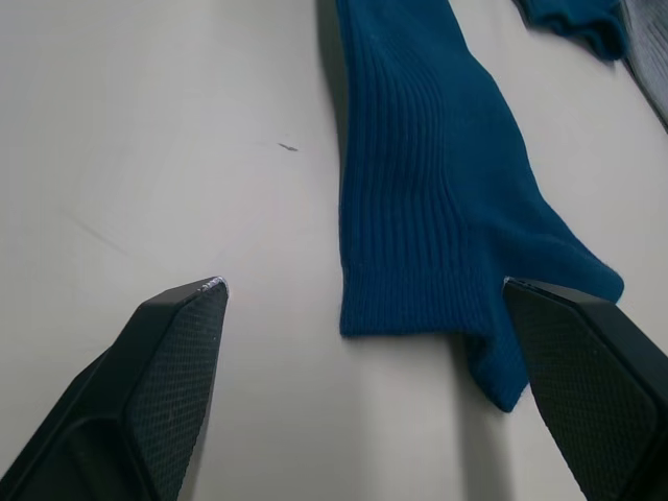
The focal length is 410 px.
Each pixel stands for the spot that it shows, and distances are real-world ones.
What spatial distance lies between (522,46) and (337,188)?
0.167m

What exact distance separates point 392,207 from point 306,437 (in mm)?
73

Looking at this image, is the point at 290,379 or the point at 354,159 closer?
the point at 290,379

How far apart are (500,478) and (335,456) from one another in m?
0.055

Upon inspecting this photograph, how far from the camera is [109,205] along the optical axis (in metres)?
0.109

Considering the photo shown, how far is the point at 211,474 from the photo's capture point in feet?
0.308

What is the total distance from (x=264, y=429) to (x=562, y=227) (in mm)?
125

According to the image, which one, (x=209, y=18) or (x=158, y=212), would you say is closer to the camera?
(x=158, y=212)

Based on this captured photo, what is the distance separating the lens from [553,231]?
0.145m

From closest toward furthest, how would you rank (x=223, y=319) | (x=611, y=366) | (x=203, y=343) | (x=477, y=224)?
(x=611, y=366) → (x=203, y=343) → (x=223, y=319) → (x=477, y=224)

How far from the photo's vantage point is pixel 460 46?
0.163 m

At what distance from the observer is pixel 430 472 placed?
0.115 meters

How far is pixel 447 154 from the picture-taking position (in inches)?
5.24

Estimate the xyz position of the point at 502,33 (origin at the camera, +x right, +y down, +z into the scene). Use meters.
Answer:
(0.095, -0.119, 0.222)

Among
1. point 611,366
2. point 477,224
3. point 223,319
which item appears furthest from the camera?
point 477,224

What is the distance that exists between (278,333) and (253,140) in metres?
0.063

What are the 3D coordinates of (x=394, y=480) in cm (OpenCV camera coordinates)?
(1.7, 6.4, 11.0)

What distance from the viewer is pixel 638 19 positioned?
26.2cm

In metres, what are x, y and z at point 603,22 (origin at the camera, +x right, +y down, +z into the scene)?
(0.167, -0.139, 0.245)

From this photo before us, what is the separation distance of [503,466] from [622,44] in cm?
25.8

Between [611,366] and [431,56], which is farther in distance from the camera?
[431,56]

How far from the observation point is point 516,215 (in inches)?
5.56

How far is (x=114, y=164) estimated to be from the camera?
0.113 m
